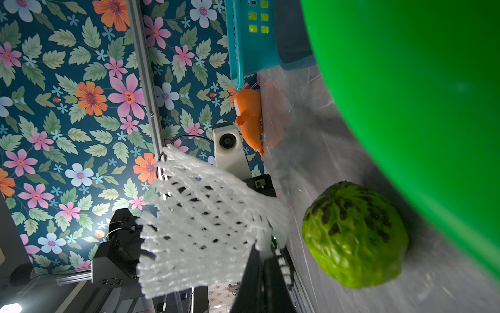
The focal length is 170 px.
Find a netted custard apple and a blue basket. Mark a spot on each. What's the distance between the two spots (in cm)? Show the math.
Netted custard apple: pixel (355, 236), depth ≈ 11.0 cm
Blue basket: pixel (249, 14), depth ≈ 17.1 cm
Gap in the image plane ≈ 18.9 cm
Depth gap = 17.1 - 11.0 = 6.1 cm
Straight-line distance = sqrt(gap in the image plane^2 + depth gap^2) = sqrt(18.9^2 + 6.1^2) = 19.9 cm
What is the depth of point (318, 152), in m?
0.250
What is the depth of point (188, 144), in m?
0.706
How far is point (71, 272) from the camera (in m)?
0.748
